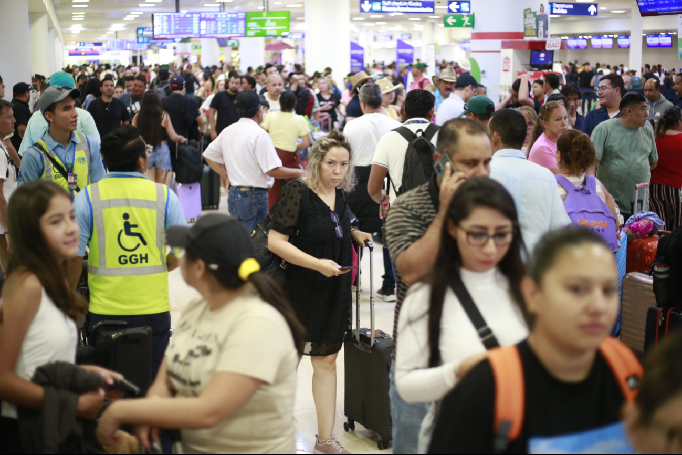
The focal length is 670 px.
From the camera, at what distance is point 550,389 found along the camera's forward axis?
1327mm

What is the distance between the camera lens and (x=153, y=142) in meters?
7.47

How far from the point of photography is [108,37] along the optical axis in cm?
5512

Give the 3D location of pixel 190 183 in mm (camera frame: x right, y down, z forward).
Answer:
(-1871, -551, 8336)

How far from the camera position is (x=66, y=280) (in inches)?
88.0

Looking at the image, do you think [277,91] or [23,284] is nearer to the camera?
[23,284]

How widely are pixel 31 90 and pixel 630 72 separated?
17.2 metres

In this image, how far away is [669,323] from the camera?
12.8 feet

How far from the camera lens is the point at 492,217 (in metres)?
1.71

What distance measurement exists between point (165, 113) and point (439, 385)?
6.68 metres

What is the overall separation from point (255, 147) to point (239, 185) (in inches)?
15.4

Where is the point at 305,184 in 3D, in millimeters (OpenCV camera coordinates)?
(-177, -215, 3377)

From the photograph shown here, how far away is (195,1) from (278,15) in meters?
9.61

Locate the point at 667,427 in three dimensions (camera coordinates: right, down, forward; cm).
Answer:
(58, 36, 119)

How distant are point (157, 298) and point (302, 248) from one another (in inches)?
29.4

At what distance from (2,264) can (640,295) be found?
4.55 meters

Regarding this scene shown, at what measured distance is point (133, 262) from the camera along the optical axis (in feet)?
9.71

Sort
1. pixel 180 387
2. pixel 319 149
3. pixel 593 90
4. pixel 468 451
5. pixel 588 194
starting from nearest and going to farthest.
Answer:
pixel 468 451, pixel 180 387, pixel 319 149, pixel 588 194, pixel 593 90

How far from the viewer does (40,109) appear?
4.18 metres

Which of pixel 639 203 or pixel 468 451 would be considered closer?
pixel 468 451

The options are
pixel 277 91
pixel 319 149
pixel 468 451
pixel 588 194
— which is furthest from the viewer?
pixel 277 91

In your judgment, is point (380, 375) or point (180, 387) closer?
point (180, 387)

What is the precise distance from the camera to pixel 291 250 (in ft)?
10.6
